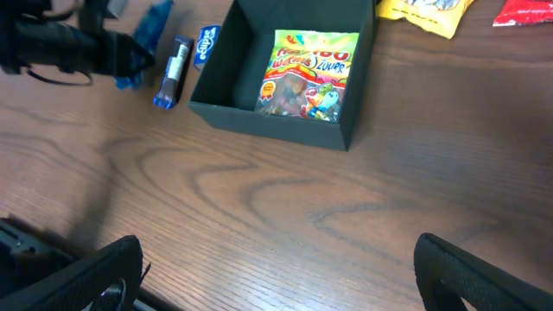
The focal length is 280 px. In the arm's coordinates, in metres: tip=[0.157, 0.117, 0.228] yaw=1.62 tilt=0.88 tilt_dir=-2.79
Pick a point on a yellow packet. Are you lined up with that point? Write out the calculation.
Yellow packet: pixel (435, 14)
Going straight down, the gripper lands at: (347, 267)
Error right in the picture ≈ 0.138 m
Error up in the picture ≈ 0.298 m
Picture right, in the arm's axes = (cos(yaw), sin(yaw)) = (cos(1.62), sin(1.62)) = (-0.049, 0.999)
Picture up, in the arm's axes = (-sin(yaw), cos(yaw)) = (-0.999, -0.049)
Move = error right · picture right + error up · picture up = 0.138 · (-0.049, 0.999) + 0.298 · (-0.999, -0.049) = (-0.304, 0.123) m
Target = tip + move = (0.157, 0.117) + (-0.304, 0.123) = (-0.147, 0.240) m
Length of the move = √((-0.304)² + 0.123²) = 0.328 m
Lined up (within 0.02 m)? 0.328 ≥ 0.02, so no
